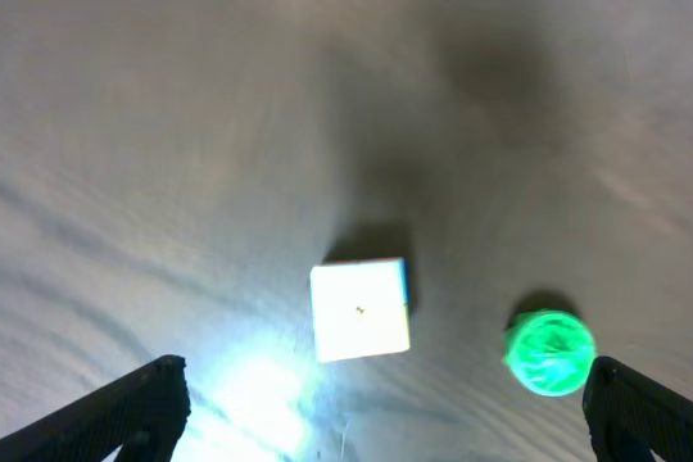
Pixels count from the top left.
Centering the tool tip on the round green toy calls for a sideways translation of 10.6 centimetres right.
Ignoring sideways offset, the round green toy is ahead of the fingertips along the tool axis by 13.2 centimetres.
